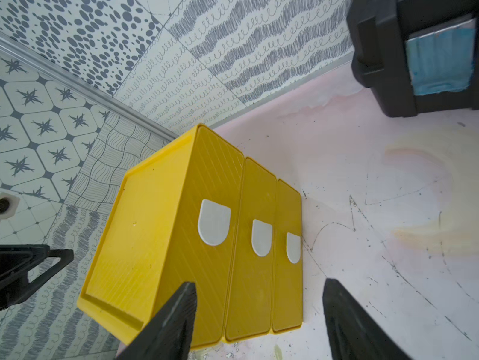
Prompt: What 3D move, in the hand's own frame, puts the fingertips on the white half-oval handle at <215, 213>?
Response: left: 1.7 in, down: 1.2 in and forward: 3.9 in

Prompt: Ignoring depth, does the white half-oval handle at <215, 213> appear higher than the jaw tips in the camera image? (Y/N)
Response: Y

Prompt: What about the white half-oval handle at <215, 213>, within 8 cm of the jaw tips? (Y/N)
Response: N

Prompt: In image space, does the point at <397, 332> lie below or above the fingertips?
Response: below

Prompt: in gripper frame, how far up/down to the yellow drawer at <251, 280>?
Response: down: 4.2 in

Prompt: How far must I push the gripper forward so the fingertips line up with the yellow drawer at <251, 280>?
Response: 3.5 in

